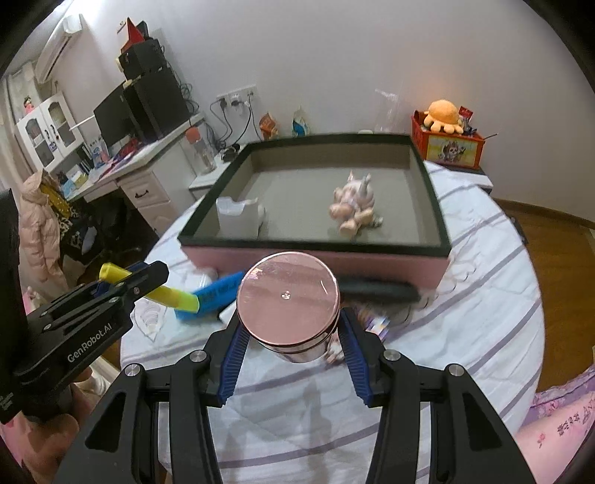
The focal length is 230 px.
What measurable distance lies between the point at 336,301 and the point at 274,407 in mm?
134

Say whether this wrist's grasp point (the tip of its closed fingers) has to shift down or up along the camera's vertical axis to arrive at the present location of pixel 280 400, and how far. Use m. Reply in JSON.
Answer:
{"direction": "down", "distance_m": 0.084}

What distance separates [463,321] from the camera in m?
0.164

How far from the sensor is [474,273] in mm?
188

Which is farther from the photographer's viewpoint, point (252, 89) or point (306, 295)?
point (252, 89)

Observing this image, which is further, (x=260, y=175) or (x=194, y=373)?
(x=260, y=175)

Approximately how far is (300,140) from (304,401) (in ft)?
1.184

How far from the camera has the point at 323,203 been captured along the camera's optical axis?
0.303 m

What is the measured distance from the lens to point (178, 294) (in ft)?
0.596

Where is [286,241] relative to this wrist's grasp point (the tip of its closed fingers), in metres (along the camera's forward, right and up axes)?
(0.068, -0.007, 0.049)

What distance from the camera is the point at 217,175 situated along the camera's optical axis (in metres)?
1.058

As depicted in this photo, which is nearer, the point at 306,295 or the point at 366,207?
the point at 306,295

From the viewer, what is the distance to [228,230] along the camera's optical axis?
0.859 feet

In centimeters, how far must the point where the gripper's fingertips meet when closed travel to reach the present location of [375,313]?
8.2

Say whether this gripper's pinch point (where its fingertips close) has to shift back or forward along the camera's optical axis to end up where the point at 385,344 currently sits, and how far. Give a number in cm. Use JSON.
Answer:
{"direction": "forward", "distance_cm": 4.6}

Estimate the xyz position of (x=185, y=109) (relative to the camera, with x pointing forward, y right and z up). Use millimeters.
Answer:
(989, -601, 814)

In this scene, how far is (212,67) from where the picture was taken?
2.824 feet

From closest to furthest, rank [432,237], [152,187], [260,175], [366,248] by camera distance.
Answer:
[366,248] → [432,237] → [260,175] → [152,187]

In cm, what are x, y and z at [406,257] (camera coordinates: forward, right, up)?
(17.3, 9.3, -0.2)

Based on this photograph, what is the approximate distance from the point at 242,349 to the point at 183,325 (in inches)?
6.84

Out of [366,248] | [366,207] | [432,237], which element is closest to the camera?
[366,248]

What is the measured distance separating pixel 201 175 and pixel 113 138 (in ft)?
2.894

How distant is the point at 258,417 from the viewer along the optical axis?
0.156 meters

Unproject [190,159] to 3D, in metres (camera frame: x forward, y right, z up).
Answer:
(1.055, -0.544, 0.506)

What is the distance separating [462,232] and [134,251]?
78.40 inches

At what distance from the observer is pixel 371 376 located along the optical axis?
6.6cm

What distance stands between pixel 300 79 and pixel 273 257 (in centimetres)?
114.8
